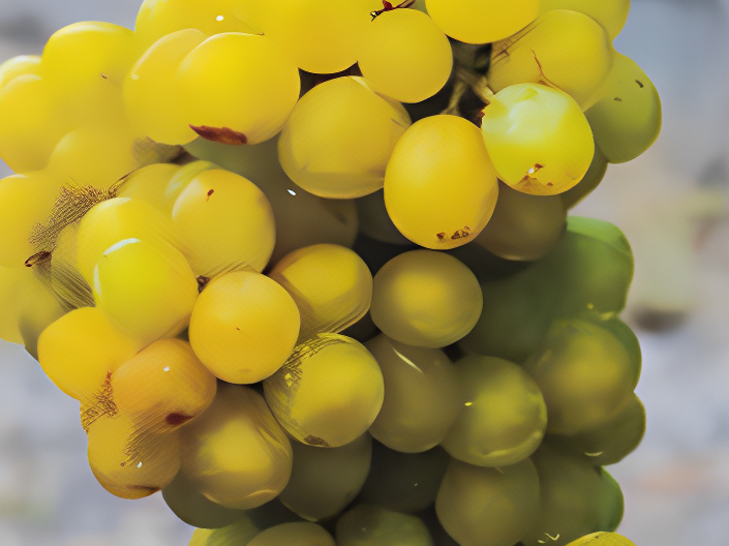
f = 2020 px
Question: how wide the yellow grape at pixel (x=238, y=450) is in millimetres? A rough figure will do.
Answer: 18 millimeters

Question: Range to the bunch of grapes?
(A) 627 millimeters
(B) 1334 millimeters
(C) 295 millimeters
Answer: (C) 295 millimeters

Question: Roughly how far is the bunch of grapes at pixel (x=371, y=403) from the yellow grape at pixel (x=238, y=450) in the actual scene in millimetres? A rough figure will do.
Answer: 20 millimeters

